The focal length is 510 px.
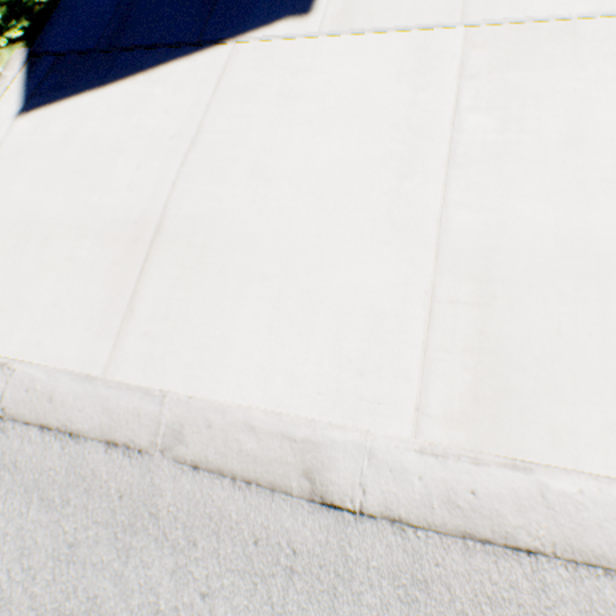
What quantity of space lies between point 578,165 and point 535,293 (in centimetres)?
94

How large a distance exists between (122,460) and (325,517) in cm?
134

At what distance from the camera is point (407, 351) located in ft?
9.90

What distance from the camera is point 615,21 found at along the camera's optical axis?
339 centimetres

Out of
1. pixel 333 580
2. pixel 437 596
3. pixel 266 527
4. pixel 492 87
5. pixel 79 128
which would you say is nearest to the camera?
pixel 437 596

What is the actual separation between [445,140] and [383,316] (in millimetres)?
1369

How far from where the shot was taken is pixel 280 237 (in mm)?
3550

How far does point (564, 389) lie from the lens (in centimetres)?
269

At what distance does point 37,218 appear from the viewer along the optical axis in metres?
4.39

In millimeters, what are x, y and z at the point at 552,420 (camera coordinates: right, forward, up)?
(1270, 2668, -560)

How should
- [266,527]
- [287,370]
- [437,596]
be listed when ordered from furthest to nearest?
1. [287,370]
2. [266,527]
3. [437,596]

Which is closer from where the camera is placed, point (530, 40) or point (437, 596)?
point (437, 596)

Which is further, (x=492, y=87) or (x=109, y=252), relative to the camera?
(x=109, y=252)

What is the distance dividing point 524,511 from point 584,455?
0.41 metres

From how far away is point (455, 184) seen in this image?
3.28m

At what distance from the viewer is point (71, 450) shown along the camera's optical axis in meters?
3.53

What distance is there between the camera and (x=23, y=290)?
13.7 ft

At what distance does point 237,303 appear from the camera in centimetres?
350

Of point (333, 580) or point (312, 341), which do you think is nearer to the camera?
point (333, 580)

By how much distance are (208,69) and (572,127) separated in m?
3.16

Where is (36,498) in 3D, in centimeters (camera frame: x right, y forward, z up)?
(-167, 349, -114)

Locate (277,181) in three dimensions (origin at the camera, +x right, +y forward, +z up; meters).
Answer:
(-0.22, 3.74, 0.96)

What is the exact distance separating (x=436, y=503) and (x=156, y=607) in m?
1.59
